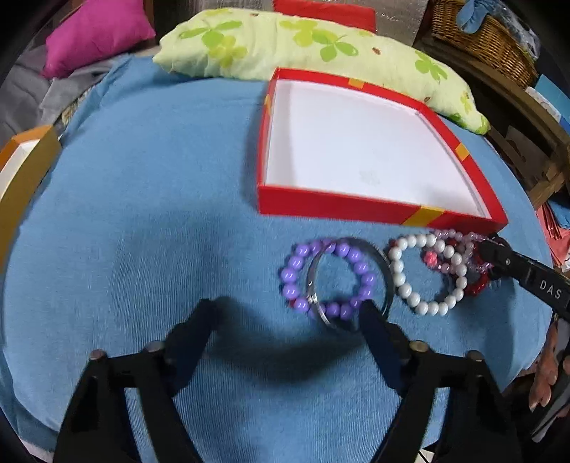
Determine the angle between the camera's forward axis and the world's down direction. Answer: about 32 deg
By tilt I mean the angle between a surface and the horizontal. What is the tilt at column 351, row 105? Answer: about 0 deg
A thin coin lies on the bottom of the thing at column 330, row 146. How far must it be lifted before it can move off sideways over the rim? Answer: about 2.3 centimetres
